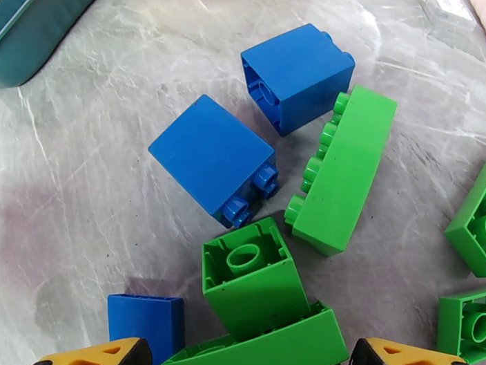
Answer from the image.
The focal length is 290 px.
1. Will the fingertips stop short of the square green brick at pixel [252, 276] if the gripper is pushed forward 30 mm? (yes/no)
no
2. Quick question: up or down in the image to get the gripper away from the square green brick at pixel [252, 276]?
down
